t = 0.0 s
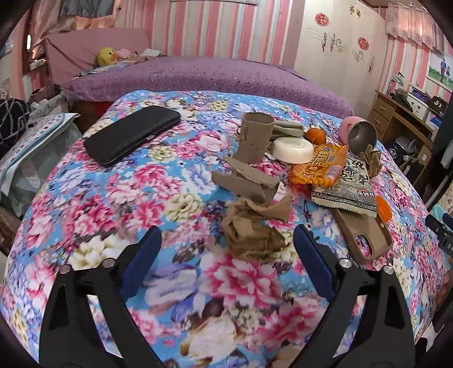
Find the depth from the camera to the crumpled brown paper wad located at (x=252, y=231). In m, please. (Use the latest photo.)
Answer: 0.115
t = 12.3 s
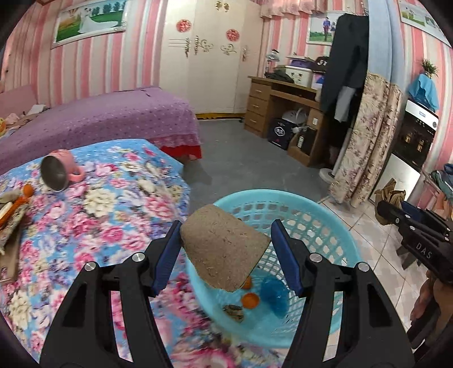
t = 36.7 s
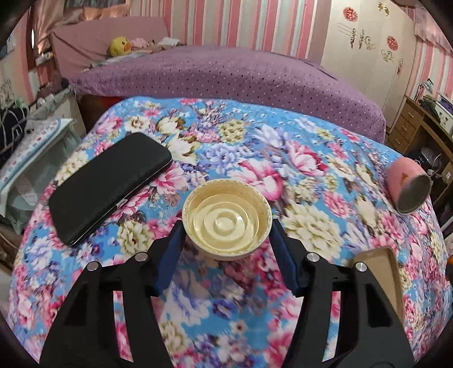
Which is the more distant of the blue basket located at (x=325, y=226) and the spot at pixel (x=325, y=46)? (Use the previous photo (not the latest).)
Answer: spot at pixel (x=325, y=46)
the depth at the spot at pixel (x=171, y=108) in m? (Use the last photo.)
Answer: 0.264
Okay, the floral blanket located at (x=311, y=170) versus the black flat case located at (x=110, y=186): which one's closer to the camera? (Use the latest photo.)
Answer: black flat case
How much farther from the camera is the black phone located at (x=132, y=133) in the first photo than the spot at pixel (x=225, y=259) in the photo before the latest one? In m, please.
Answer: 0.119
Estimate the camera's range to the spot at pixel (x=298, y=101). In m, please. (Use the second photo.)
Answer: 1.472
